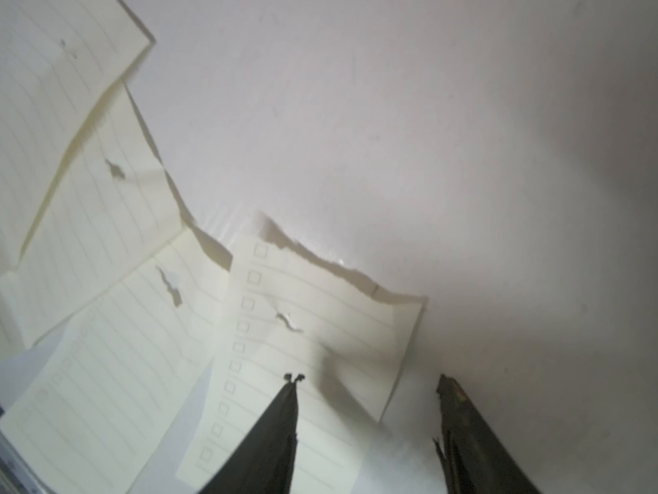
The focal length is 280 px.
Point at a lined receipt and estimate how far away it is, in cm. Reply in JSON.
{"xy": [299, 321], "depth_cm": 10.6}
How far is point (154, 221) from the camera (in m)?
0.115
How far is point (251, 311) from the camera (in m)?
0.110
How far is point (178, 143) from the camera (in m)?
0.110
